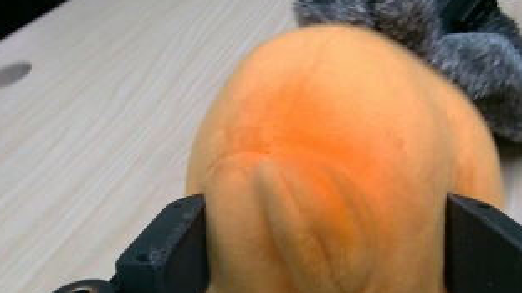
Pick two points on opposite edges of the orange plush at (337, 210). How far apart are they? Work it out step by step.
True span ≈ 6.9 cm
Edges: (188, 175), (442, 236)
Span in the image = sqrt((442 - 188)^2 + (236 - 175)^2) = 261 px
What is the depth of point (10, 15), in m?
1.669
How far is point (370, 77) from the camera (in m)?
0.088
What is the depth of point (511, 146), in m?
0.220
